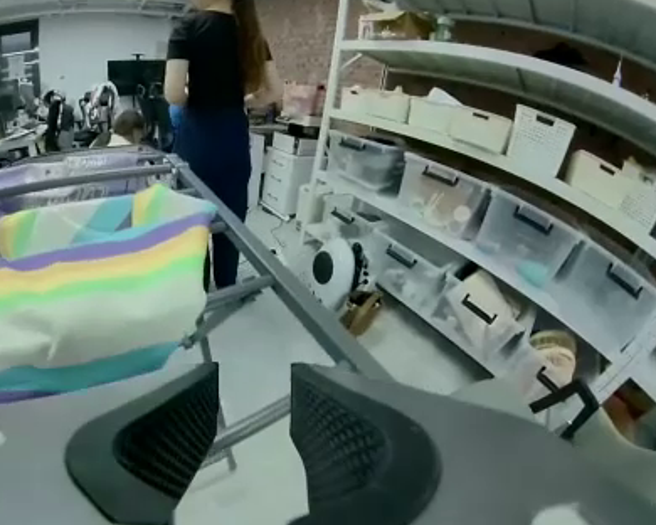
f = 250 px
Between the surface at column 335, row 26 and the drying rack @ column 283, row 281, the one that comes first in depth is the drying rack @ column 283, row 281.
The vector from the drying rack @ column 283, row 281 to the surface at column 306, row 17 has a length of 303 centimeters.
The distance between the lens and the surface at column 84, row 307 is 13 centimeters.
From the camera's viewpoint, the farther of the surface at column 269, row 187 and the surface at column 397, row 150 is the surface at column 269, row 187.
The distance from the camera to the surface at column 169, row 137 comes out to 238 centimeters.
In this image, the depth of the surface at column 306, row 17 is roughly 196 centimeters.
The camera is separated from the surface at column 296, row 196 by 225 centimeters.
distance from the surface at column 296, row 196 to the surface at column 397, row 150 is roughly 109 centimeters
